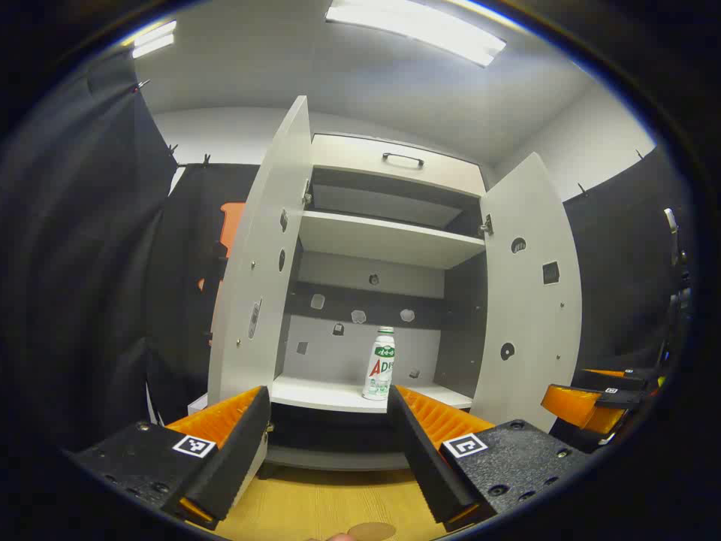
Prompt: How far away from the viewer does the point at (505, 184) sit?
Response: Roughly 18.5 in from the viewpoint.

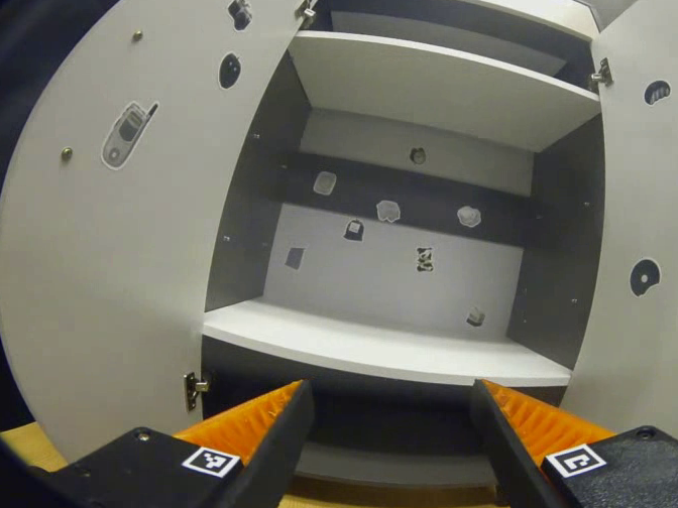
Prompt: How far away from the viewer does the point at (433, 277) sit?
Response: Roughly 22.6 in from the viewpoint.

